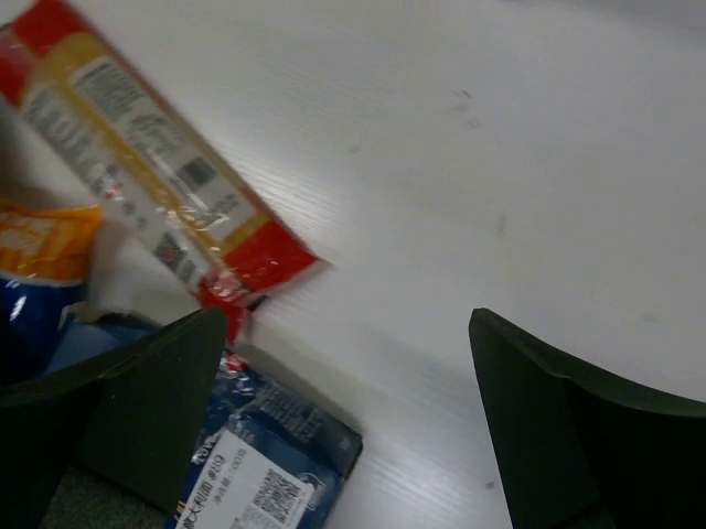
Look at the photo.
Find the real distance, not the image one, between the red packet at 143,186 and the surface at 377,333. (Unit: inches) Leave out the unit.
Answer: 7.6
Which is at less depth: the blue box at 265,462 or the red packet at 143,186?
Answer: blue box
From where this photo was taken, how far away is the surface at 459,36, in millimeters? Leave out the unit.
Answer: 310
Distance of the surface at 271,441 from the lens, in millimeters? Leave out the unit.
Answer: 252
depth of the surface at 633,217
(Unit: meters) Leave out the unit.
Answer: 0.298
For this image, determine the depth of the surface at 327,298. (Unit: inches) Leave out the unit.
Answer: 12.4
